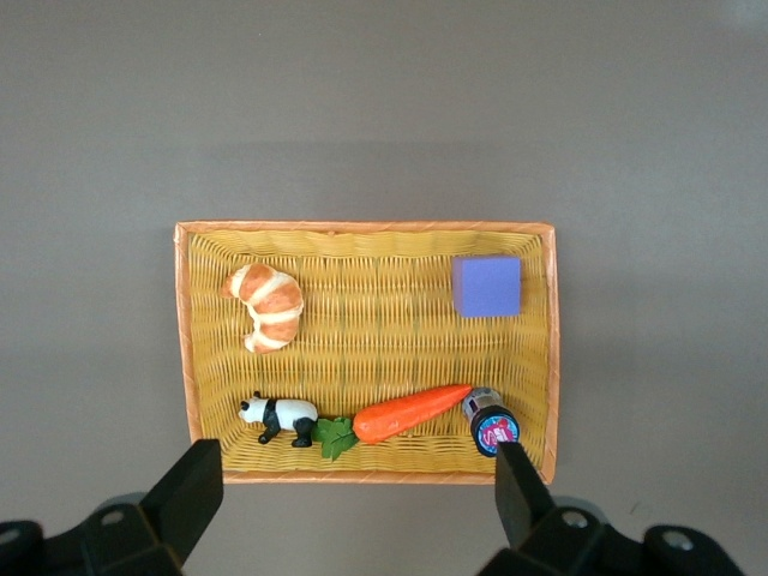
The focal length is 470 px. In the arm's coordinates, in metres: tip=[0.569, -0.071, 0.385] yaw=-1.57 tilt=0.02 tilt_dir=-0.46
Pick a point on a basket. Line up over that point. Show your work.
Basket: pixel (382, 335)
Going straight down, the gripper lands at: (376, 324)
Error right in the picture ≈ 0.007 m
Error up in the picture ≈ -0.013 m
Picture right, in the arm's axes = (cos(yaw), sin(yaw)) = (cos(-1.57), sin(-1.57)) = (0.001, -1.000)
Picture up, in the arm's axes = (-sin(yaw), cos(yaw)) = (1.000, 0.001)
Move = error right × picture right + error up × picture up = 0.007 × (0.001, -1.000) + (-0.013) × (1.000, 0.001) = (-0.013, -0.007) m
New position = tip + move = (0.569, -0.071) + (-0.013, -0.007) = (0.556, -0.078) m
Distance to move = √((-0.013)² + (-0.007)²) = 0.015 m
Lined up before moving (within 0.02 m)? 0.015 < 0.02, so yes
